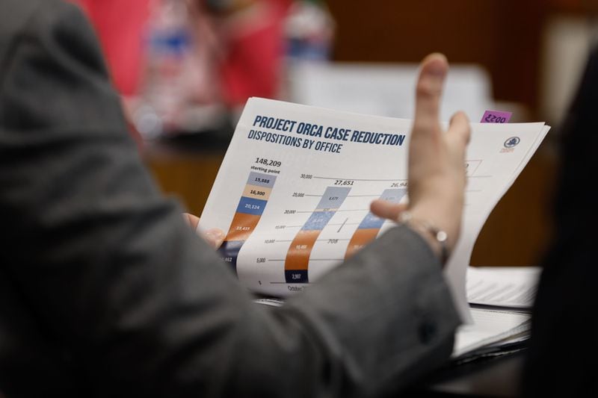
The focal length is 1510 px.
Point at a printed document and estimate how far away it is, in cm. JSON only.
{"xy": [335, 187], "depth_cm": 115.4}
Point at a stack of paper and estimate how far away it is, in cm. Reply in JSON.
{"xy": [497, 311], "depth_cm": 118.1}
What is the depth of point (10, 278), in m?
0.959
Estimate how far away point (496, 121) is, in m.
1.153
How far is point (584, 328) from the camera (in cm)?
85.8
